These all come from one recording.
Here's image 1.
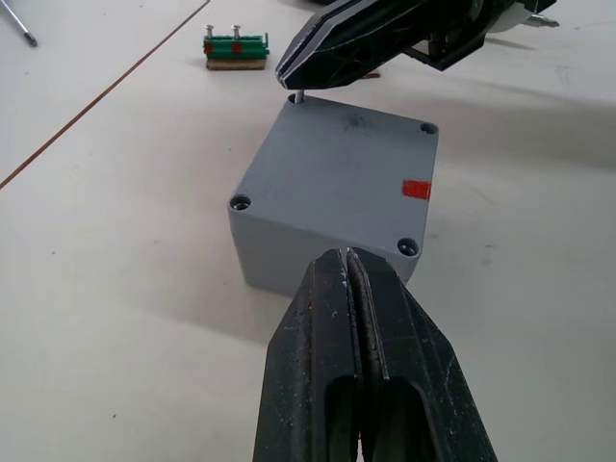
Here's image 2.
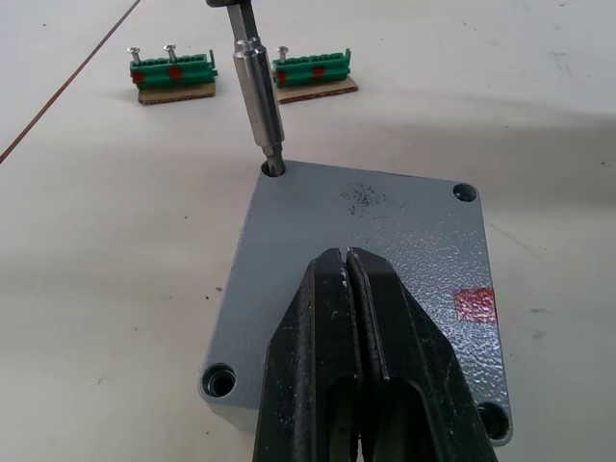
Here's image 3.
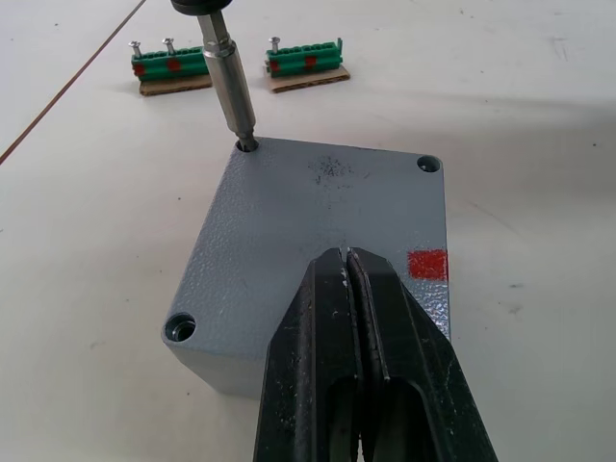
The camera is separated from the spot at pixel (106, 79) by twenty-five centimetres.
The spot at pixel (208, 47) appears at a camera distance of ten centimetres.
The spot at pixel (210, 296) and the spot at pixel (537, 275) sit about fourteen centimetres from each other.
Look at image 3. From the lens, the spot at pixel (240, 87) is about eleven centimetres away.
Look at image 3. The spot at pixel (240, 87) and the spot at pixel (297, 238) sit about five centimetres from each other.
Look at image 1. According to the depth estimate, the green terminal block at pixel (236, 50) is twenty-eight centimetres from the camera.
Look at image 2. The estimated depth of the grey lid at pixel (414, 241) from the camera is eleven centimetres.
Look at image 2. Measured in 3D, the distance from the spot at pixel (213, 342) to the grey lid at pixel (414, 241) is six centimetres.
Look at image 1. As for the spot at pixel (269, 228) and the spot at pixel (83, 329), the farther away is the spot at pixel (83, 329).
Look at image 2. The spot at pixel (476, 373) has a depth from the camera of nine centimetres.
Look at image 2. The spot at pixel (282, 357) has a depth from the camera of six centimetres.
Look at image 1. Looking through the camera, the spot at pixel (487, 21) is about sixteen centimetres away.
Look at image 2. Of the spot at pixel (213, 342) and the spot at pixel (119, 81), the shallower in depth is the spot at pixel (213, 342).
